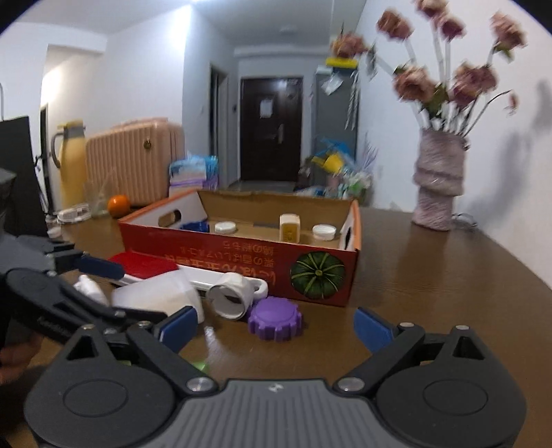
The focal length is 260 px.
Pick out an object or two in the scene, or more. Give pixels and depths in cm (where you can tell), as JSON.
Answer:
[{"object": "black bag", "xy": [17, 172]}, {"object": "pink suitcase", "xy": [135, 159], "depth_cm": 56.7}, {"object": "white tape roll", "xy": [231, 293], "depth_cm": 25.1}, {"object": "yellow flask", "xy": [71, 162], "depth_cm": 58.6}, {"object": "red cardboard box", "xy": [242, 255], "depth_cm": 28.2}, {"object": "frosted plastic container", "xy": [155, 296], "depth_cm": 22.0}]

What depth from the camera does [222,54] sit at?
3112 mm

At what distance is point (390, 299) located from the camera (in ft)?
0.941

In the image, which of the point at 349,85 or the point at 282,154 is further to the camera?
the point at 282,154

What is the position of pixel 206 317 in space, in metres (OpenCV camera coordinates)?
(-0.075, 0.072, 0.254)

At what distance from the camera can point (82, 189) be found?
2.125 feet

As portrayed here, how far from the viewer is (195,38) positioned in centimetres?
220.9

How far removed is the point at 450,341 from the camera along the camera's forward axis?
2.78 inches

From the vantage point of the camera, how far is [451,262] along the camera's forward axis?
37.8 centimetres

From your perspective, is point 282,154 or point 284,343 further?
point 282,154

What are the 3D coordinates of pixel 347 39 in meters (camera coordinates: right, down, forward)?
(0.129, -0.393, 0.347)

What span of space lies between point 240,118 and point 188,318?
16.207ft

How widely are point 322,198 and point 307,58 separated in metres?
4.679

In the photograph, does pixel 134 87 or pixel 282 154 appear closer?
pixel 134 87

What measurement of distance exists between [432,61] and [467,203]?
672 millimetres

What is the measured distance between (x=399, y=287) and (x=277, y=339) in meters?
0.185

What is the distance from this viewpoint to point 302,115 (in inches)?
165.37

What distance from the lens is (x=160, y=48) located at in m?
2.070
